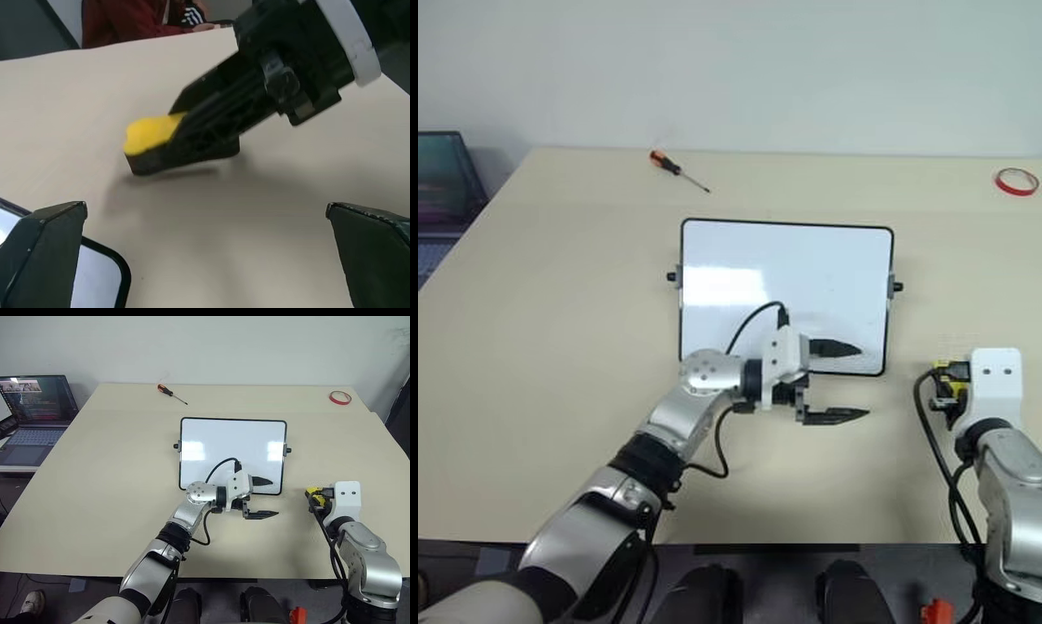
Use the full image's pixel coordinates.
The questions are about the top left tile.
Question: Find the distance between the spot at pixel [296, 12] and the camera. Give it in inches.
Answer: Seen from the camera, the spot at pixel [296, 12] lies at a depth of 6.3 inches.

Question: how far is the spot at pixel [296, 12] from the eraser at [152, 134] in real life
Give it in inches.
Answer: The distance separating the eraser at [152, 134] and the spot at pixel [296, 12] is roughly 3.8 inches.

Question: What's the length of the vector from the spot at pixel [366, 56] to the spot at pixel [61, 280] in inches?
Answer: The spot at pixel [61, 280] lies at a distance from the spot at pixel [366, 56] of about 5.9 inches.

Question: Compute the norm of the vector from the spot at pixel [347, 19] to the spot at pixel [266, 16]. Give it in inches.
Answer: The spot at pixel [347, 19] and the spot at pixel [266, 16] sit about 1.3 inches from each other.

Question: the eraser at [152, 134] or the spot at pixel [218, 102] nearer to camera
Answer: Weighing the eraser at [152, 134] against the spot at pixel [218, 102] for camera distance, the nearer is the spot at pixel [218, 102].

Question: The spot at pixel [61, 280] — depth in inches?
Answer: The camera is separated from the spot at pixel [61, 280] by 3.0 inches.

